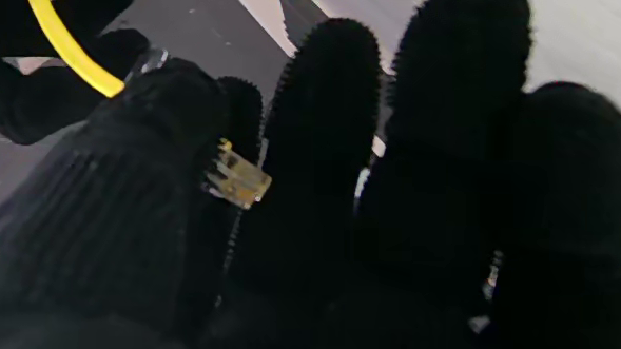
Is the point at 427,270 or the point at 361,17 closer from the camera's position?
the point at 427,270

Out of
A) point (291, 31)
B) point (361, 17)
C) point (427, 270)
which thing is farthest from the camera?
point (291, 31)

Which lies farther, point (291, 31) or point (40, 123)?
point (291, 31)

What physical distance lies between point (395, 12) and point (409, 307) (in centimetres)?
35.1

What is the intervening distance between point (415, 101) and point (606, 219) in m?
0.033

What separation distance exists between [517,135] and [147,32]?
0.699 metres

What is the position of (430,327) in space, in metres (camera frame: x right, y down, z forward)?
(0.018, 0.024, 0.099)

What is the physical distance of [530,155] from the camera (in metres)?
0.097

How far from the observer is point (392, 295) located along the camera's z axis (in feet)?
0.332

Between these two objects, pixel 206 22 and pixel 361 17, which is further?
pixel 206 22

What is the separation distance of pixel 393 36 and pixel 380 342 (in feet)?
1.285

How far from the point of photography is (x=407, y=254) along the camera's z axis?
10.2 cm

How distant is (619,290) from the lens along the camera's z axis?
0.104 meters

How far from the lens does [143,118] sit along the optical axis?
85 mm

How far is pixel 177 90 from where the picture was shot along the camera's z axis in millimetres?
96

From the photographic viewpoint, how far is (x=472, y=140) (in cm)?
10.0

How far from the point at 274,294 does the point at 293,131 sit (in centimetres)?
3.2

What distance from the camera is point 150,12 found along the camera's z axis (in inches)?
29.03

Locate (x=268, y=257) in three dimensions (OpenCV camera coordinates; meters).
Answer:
(-0.008, 0.016, 0.112)

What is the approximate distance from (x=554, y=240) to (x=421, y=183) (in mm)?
21

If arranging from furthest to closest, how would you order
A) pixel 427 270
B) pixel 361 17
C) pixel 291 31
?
pixel 291 31 > pixel 361 17 > pixel 427 270

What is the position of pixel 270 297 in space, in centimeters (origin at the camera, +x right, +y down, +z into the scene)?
(-0.8, 2.2, 10.9)

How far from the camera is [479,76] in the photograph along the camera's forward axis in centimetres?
9.6
